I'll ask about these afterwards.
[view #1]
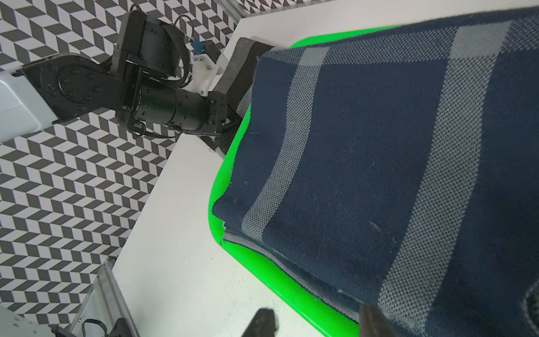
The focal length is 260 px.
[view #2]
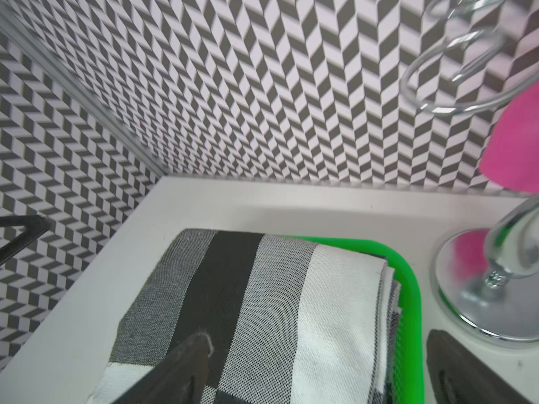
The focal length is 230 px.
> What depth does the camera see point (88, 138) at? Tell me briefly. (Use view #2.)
The z-distance from the camera to point (88, 138) is 0.665 metres.
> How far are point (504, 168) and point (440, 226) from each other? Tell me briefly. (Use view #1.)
Taking depth into account, point (504, 168) and point (440, 226) are 0.045 metres apart.
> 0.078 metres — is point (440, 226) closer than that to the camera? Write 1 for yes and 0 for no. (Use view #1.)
0
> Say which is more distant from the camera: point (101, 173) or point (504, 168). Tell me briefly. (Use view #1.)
Of the two, point (101, 173) and point (504, 168), the farther is point (101, 173).
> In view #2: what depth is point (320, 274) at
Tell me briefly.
Along the camera's viewing axis, point (320, 274) is 0.245 metres out.
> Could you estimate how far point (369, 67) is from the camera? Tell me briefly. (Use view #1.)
The distance between the lens and point (369, 67) is 0.201 metres.
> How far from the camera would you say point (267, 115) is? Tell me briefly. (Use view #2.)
Along the camera's viewing axis, point (267, 115) is 0.438 metres out.
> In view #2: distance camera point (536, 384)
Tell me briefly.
The range from the camera to point (536, 384) is 0.218 metres.
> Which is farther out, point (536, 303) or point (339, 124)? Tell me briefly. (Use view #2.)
Of point (536, 303) and point (339, 124), the one with the larger depth is point (339, 124).
